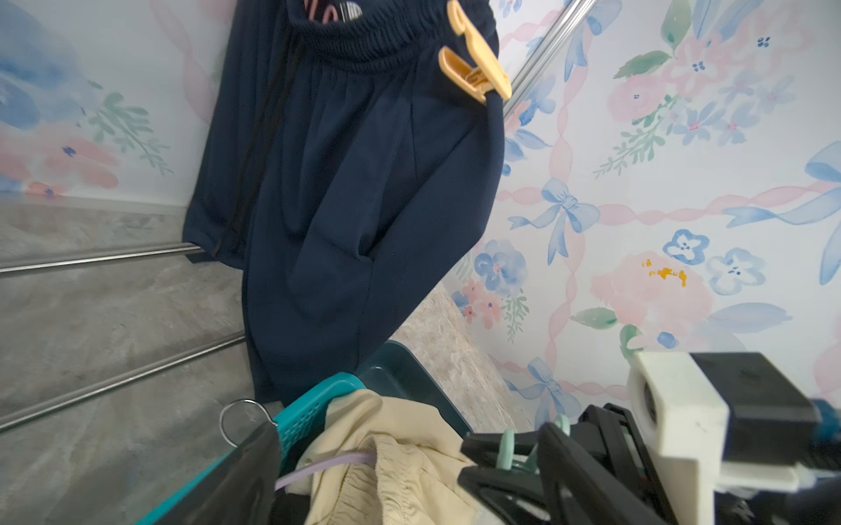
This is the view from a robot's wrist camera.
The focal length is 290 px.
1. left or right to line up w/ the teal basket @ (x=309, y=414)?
left
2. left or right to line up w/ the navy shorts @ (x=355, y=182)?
left
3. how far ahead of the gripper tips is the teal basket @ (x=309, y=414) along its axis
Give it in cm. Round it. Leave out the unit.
18
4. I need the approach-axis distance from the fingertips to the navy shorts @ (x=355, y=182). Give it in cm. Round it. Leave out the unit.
19
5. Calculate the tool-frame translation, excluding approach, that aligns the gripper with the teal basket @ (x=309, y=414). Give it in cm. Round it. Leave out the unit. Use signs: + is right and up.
(-12, -22)
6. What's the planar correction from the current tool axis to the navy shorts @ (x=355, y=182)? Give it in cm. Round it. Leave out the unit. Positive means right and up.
(-5, 4)
